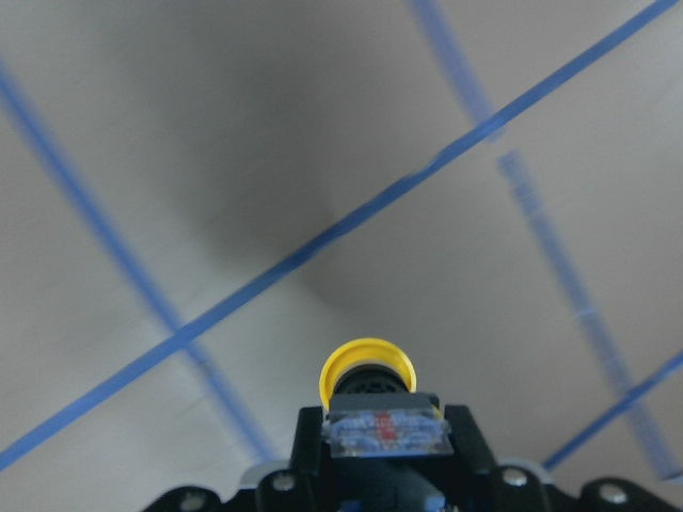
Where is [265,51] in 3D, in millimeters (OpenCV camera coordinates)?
(-49, -129, 309)

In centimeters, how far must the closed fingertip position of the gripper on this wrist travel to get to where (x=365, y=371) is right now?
2.7

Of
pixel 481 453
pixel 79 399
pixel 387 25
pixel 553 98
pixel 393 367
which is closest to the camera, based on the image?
pixel 481 453

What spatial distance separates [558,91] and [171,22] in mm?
263

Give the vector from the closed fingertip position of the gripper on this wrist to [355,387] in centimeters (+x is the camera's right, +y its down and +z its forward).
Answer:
(-0.8, -1.2, 1.4)

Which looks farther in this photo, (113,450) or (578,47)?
(578,47)

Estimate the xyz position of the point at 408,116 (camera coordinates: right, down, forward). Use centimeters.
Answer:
(4.3, -9.5, 33.1)

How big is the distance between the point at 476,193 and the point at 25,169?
0.284 m

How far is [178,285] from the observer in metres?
0.309

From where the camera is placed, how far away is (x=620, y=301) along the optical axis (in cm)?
37.6

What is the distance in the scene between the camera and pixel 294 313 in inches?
12.81

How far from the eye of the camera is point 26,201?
0.288 m

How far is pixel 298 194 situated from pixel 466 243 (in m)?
0.123

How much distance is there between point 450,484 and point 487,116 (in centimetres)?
27.4

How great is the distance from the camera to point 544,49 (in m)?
0.347

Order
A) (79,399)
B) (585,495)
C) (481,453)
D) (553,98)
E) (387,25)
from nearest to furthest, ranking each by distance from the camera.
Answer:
1. (585,495)
2. (481,453)
3. (79,399)
4. (387,25)
5. (553,98)

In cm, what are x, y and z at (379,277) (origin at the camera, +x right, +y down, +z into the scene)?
(2.4, 1.3, 33.6)

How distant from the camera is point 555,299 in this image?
1.194 ft

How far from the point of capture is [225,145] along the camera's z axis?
30.9 centimetres

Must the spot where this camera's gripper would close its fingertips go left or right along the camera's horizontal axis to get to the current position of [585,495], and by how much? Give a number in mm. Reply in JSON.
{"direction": "right", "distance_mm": 38}

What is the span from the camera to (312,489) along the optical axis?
11.5 cm

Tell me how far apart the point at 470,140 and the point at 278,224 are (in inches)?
5.68

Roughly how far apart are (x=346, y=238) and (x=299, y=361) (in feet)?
0.286

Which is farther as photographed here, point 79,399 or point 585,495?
point 79,399

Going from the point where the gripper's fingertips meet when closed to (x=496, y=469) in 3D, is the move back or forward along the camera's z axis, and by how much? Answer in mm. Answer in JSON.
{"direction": "back", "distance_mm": 45}

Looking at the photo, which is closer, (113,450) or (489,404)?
(113,450)

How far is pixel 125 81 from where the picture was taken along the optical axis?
0.294 m
